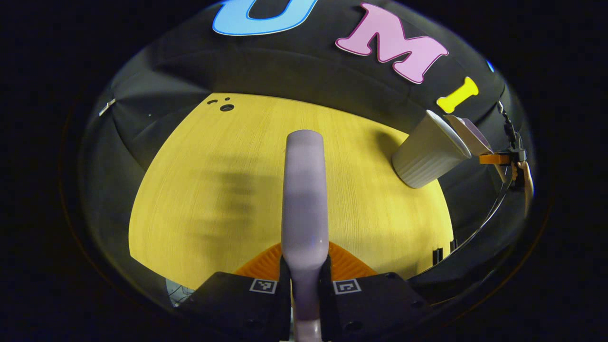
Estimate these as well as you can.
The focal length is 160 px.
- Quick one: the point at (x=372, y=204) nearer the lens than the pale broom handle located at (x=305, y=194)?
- No
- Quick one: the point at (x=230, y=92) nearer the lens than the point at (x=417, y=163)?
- No
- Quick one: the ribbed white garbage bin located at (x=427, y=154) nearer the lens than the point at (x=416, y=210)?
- Yes
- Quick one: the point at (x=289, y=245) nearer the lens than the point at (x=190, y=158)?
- Yes
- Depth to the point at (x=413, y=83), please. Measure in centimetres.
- ~34.1 cm
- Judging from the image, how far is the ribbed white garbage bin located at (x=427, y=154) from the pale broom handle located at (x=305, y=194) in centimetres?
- ~43.5 cm
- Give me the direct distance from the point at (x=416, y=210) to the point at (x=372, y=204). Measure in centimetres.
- ~20.9 cm
